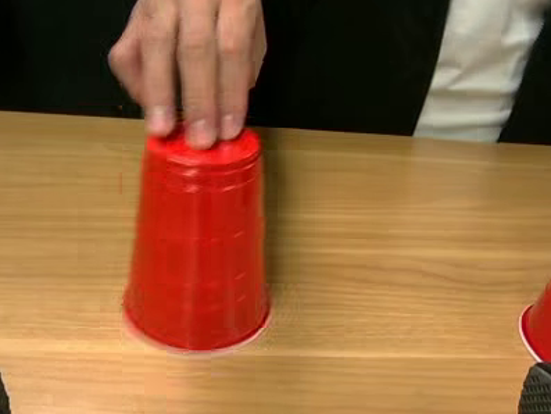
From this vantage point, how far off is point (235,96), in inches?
11.1 inches.
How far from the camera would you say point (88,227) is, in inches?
16.2 inches.
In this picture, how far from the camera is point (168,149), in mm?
272 millimeters.
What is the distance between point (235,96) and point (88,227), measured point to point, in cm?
19.2 centimeters.
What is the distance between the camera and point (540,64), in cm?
64.5 centimeters.
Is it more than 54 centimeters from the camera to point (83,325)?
No.
